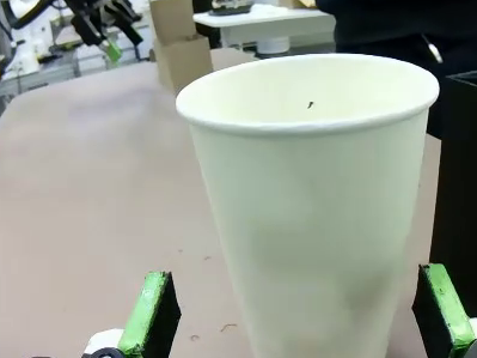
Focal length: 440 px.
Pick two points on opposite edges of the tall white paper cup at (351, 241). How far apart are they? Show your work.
Physical size ≈ 13.6 cm
Opposite edges: (294, 56), (386, 353)
Size in the image = √((386 - 294)² + (353 - 56)²) = 311 px
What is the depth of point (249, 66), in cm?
17.9
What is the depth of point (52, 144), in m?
0.60
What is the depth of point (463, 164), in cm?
22.5
